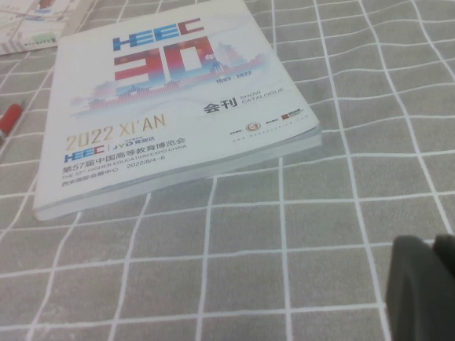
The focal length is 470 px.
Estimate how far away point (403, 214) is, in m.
0.275
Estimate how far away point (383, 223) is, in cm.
27.3
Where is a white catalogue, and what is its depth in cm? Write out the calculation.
Location: (158, 93)
Endpoints: (45, 133), (284, 66)
Apparent size = √((284 − 45)² + (133 − 66)²) = 248 px
Actual size ≈ 20.1 cm
Depth = focal length × actual size ÷ apparent size = 470 × 20.1 ÷ 248 = 38.1 cm
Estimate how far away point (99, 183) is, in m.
0.327
